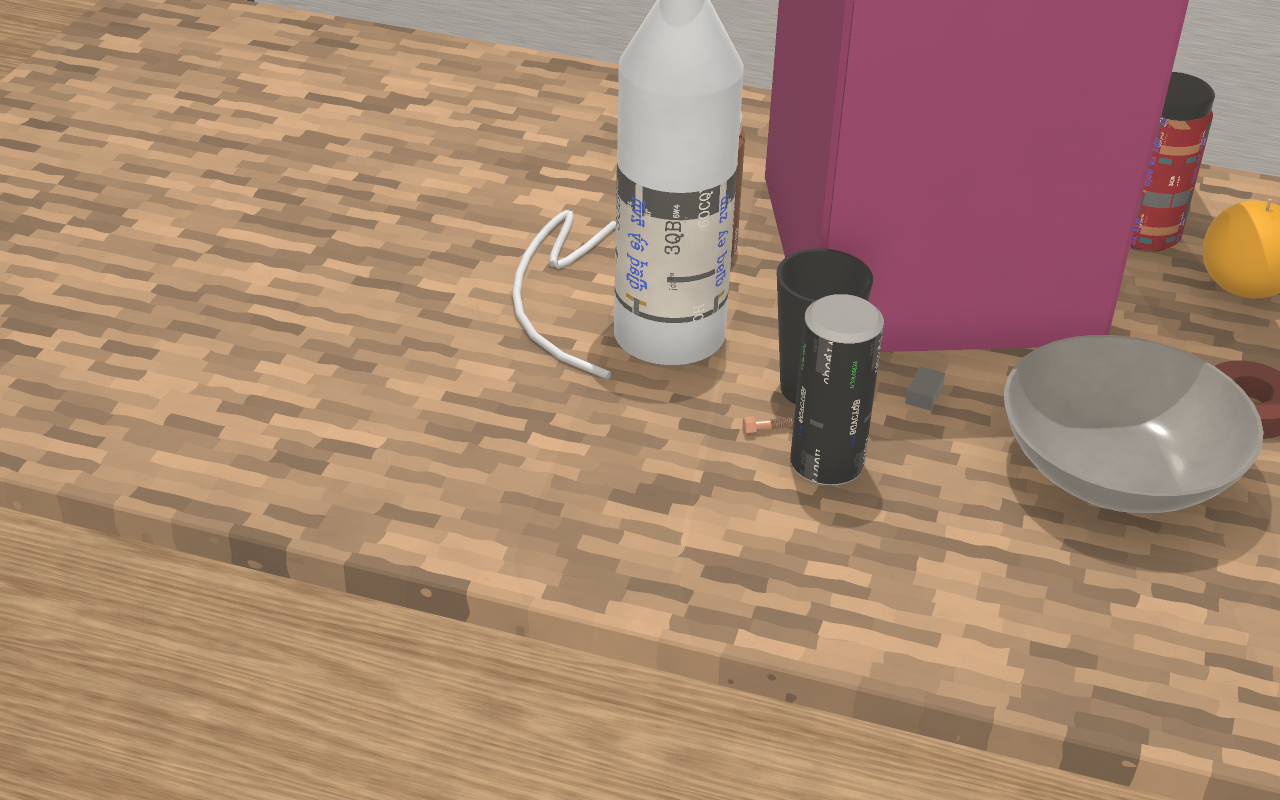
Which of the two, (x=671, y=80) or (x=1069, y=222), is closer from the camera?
(x=671, y=80)

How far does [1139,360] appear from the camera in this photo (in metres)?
1.299

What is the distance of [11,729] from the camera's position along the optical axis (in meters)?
2.216

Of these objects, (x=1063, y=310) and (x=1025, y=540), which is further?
(x=1063, y=310)

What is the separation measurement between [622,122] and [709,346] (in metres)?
0.199

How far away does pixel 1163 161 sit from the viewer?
1.422 m

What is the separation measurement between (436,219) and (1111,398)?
0.578m

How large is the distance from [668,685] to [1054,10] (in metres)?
1.303

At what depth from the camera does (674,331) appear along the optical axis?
132.5 cm

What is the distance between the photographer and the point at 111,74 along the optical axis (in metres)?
1.678

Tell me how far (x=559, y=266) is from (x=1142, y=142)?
468 millimetres

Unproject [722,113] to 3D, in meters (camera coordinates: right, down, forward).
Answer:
(0.057, -0.199, 1.220)

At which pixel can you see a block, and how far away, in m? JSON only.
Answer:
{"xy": [925, 388], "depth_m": 1.309}

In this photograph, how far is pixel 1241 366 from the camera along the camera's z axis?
133.0 cm

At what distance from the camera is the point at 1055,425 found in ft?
4.216

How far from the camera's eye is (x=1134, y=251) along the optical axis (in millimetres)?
1483

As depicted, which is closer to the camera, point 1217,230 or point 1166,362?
point 1166,362

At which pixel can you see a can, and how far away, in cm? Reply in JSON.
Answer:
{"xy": [836, 388], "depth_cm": 118.1}

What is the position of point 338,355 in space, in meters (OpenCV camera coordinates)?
(-0.231, -0.034, 1.345)
